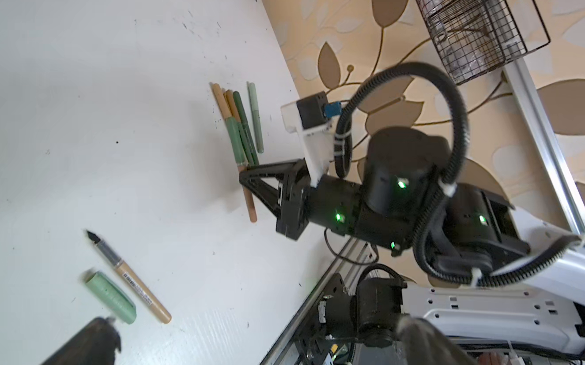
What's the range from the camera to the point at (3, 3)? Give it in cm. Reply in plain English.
The point at (3, 3) is at a depth of 25.6 cm.
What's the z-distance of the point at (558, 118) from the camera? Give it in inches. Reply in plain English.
Along the camera's viewing axis, the point at (558, 118) is 23.8 in out.
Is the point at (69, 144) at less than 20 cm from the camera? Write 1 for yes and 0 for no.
0
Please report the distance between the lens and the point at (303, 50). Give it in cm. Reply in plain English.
From the viewpoint of this photo, the point at (303, 50) is 79.1 cm away.
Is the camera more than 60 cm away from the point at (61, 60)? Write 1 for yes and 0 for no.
0
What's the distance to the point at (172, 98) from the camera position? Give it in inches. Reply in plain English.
Relative to the camera, the point at (172, 98) sits at a depth of 15.9 in.
